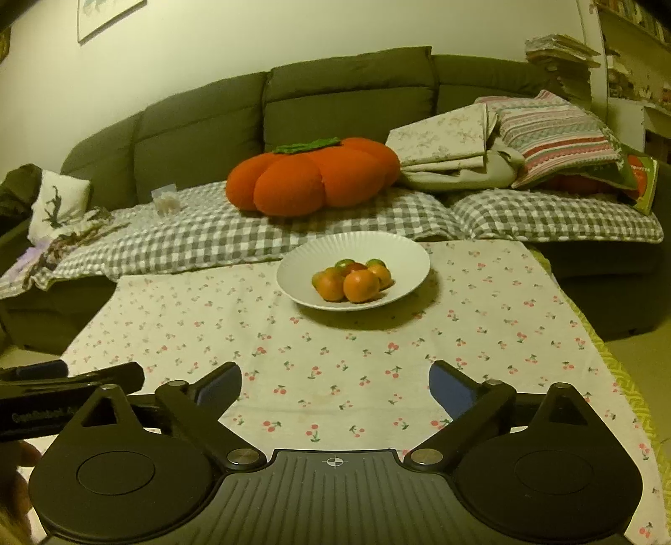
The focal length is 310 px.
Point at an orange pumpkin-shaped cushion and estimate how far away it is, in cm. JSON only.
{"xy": [299, 178], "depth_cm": 50.9}
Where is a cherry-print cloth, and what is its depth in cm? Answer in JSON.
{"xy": [329, 381], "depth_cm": 31.2}
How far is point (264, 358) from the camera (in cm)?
35.1
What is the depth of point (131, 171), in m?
1.027
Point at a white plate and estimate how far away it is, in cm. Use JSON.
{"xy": [406, 260], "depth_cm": 44.6}
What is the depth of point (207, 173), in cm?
99.2
